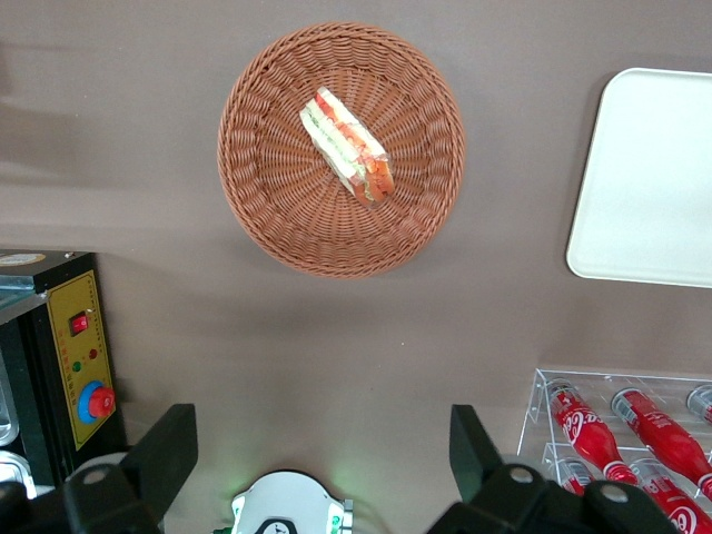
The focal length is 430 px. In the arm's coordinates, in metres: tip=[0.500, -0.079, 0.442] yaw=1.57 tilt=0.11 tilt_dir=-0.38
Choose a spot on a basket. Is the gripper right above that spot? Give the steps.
Basket: at (340, 149)
Where the gripper would land: (361, 227)
Gap right in the picture ≈ -0.017 m
Gap up in the picture ≈ 0.098 m
Picture right, in the arm's axes = (cos(yaw), sin(yaw)) = (cos(1.57), sin(1.57)) = (0.001, 1.000)
Picture up, in the arm's axes = (-sin(yaw), cos(yaw)) = (-1.000, 0.001)
Move = gap right · picture right + gap up · picture up = -0.017 · (0.001, 1.000) + 0.098 · (-1.000, 0.001) = (-0.098, -0.017) m
Target = tip + move = (0.500, -0.079) + (-0.098, -0.017) = (0.402, -0.096) m
Length of the move = √((-0.098)² + (-0.017)²) = 0.099 m
Lined up (within 0.02 m)? 0.099 ≥ 0.02, so no
